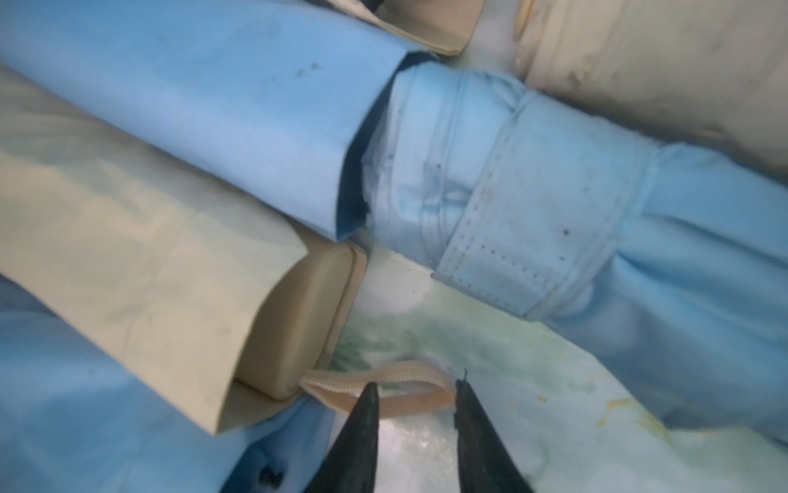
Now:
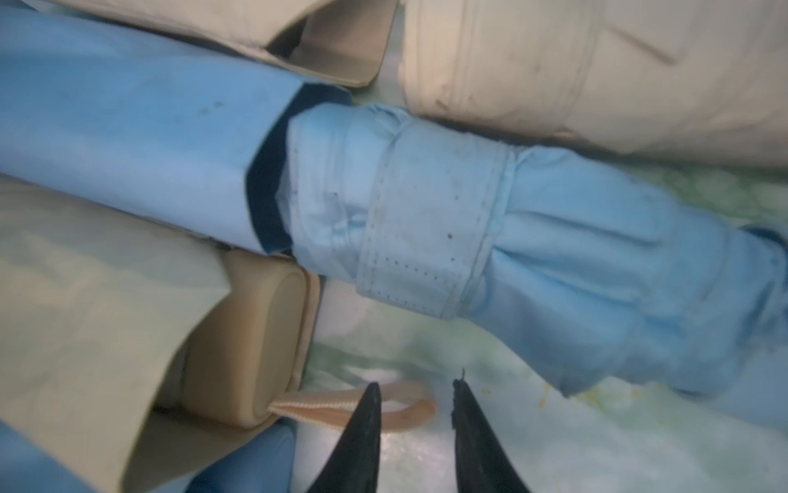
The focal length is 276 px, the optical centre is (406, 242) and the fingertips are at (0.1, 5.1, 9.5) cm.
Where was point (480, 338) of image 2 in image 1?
[544, 343]
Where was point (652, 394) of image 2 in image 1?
[737, 437]
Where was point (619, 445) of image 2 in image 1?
[681, 483]
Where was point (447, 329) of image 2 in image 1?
[510, 328]
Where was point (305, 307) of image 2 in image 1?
[346, 288]
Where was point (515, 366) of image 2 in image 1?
[578, 379]
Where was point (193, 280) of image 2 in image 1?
[269, 236]
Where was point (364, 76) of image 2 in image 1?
[456, 43]
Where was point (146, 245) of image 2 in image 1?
[215, 195]
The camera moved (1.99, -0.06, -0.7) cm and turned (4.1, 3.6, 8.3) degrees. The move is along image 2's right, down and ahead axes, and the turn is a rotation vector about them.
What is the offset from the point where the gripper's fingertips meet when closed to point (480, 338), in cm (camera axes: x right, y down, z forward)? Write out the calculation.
Match in image 1: (544, 343)
Lens distortion: small
Corrected for the turn = (544, 343) rotated by (-4.1, -3.6, -8.3) degrees = (541, 343)
Shift in x = 541 - 480 = 61 px
Pixels from centre = 541 - 406 = 135 px
Depth = (focal length * move right - pixels from centre * move ahead) / shift = (276 * 1.99 - 135 * (-0.7)) / 61 = (549.24 - (-94.5)) / 61 = 643.74 / 61 = 10.6 cm
Right of the camera ≈ 2.8 cm
Down from the camera ≈ 3.5 cm
From the fingertips = (right, down, depth) - fingertips = (2.8, 3.5, 10.6) - (0.1, 5.1, 9.5) = (2.7, -1.6, 1.1) cm
Between the fingers? no
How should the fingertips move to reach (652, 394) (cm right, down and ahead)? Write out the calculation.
Match in image 1: (737, 437)
Lens distortion: small
Corrected for the turn = (737, 437) rotated by (-4.1, -3.6, -8.3) degrees = (736, 404)
Shift in x = 736 - 652 = 84 px
Pixels from centre = 736 - 406 = 330 px
Depth = (focal length * move right - pixels from centre * move ahead) / shift = (276 * 1.99 - 330 * (-0.7)) / 84 = (549.24 - (-231)) / 84 = 780.24 / 84 = 9.3 cm
Right of the camera ≈ 8.3 cm
Down from the camera ≈ 4.8 cm
From the fingertips = (right, down, depth) - fingertips = (8.3, 4.8, 9.3) - (0.1, 5.1, 9.5) = (8.2, -0.3, -0.2) cm
Between the fingers? no
